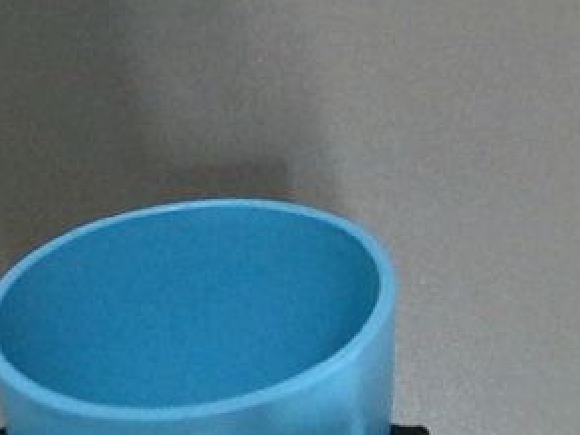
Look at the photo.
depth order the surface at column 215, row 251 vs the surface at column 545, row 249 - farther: the surface at column 545, row 249
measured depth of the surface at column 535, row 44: 0.213 m
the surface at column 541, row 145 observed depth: 0.216 m
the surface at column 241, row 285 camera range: 0.169 m
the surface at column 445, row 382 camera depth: 0.217 m
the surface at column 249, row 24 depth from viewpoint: 0.202 m
